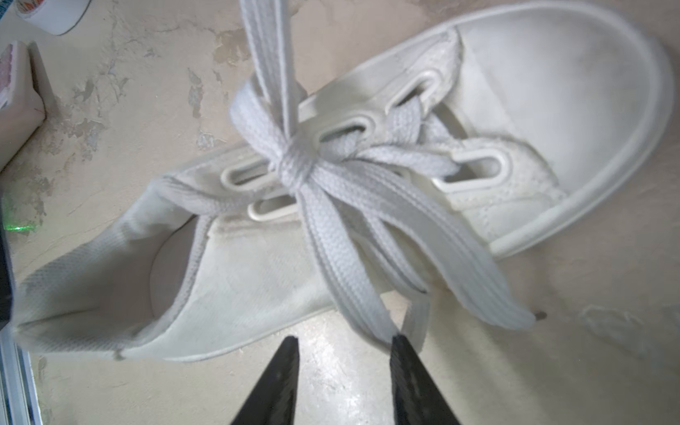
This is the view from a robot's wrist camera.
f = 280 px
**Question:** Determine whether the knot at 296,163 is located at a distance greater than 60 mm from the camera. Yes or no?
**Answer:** yes

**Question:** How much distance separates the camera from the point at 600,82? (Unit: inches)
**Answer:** 3.1

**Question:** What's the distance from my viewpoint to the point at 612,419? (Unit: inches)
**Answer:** 4.4

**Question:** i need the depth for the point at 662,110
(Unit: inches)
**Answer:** 3.1

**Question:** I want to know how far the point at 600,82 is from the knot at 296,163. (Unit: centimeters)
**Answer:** 9.2

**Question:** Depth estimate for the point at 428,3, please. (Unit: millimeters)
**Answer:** 150

